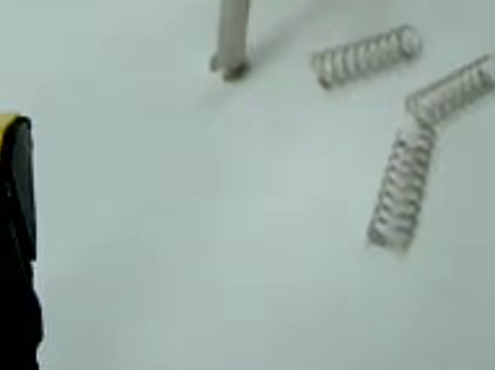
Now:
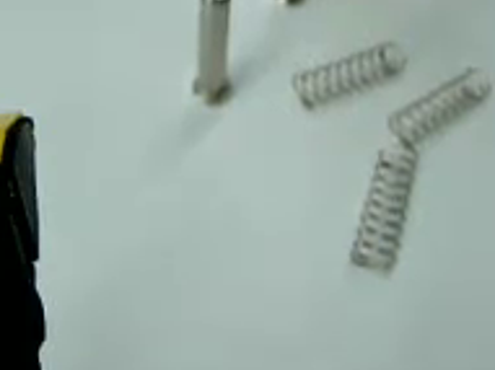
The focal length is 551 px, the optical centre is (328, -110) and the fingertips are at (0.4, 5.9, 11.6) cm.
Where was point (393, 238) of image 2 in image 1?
[411, 216]
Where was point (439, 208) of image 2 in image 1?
[454, 190]
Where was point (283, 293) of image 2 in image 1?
[298, 271]
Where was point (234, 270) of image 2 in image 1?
[248, 247]
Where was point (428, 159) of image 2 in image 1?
[446, 139]
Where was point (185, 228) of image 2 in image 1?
[199, 205]
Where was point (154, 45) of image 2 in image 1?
[171, 23]
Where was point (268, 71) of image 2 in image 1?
[286, 51]
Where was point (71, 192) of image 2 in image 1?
[80, 170]
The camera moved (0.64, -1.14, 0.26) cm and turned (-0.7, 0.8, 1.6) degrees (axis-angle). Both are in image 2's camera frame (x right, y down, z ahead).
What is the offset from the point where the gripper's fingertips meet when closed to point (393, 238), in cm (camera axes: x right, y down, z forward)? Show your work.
Match in image 1: (411, 216)
Lens distortion: too large to triangulate
Depth by eye ≈ 17.1 cm
Right of the camera ≈ 2.4 cm
Down from the camera ≈ 12.7 cm
Offset = (right, down, depth) - fingertips = (2.4, 12.7, 17.1) - (0.4, 5.9, 11.6) = (2.0, 6.8, 5.5) cm
Between the fingers? no
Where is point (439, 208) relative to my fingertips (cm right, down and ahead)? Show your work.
Match in image 1: (454, 190)
Lens distortion: too large to triangulate
Depth by eye ≈ 18.6 cm
Right of the camera ≈ 4.3 cm
Down from the camera ≈ 12.5 cm
Offset = (right, down, depth) - fingertips = (4.3, 12.5, 18.6) - (0.4, 5.9, 11.6) = (3.9, 6.6, 7.0) cm
Between the fingers? no
